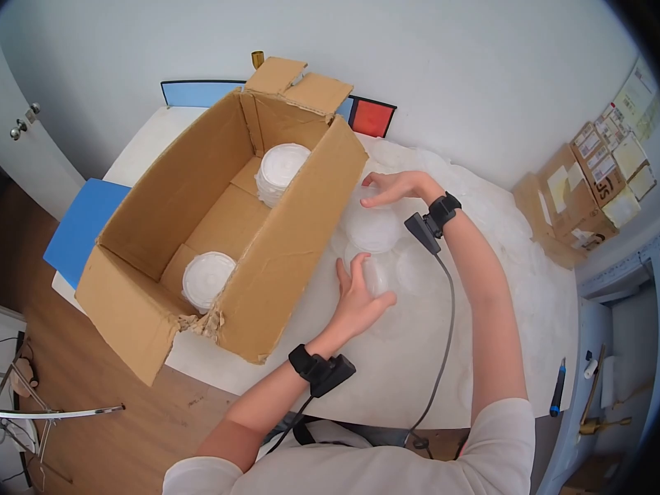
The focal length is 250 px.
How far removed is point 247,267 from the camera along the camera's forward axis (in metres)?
0.23

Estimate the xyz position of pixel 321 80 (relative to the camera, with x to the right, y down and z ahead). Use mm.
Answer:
(-7, -262, 337)

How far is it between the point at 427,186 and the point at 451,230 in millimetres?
73

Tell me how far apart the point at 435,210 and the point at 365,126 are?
0.33 m

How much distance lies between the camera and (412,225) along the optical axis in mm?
383

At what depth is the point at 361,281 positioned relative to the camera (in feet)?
1.15

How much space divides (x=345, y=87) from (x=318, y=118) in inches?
2.85

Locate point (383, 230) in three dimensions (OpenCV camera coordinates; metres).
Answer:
(0.091, -0.028, 0.419)

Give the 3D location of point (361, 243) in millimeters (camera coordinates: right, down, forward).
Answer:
(51, -6, 415)

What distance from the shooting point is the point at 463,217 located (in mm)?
321

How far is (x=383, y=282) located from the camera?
12.95 inches

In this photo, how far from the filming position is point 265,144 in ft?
1.48

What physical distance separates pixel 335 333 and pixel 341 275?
0.11 m

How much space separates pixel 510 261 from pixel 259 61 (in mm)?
647

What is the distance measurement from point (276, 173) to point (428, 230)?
0.25 m

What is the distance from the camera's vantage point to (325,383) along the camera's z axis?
0.32 m

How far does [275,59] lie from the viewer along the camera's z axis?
33.0 cm

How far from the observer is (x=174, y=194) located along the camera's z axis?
1.056 feet
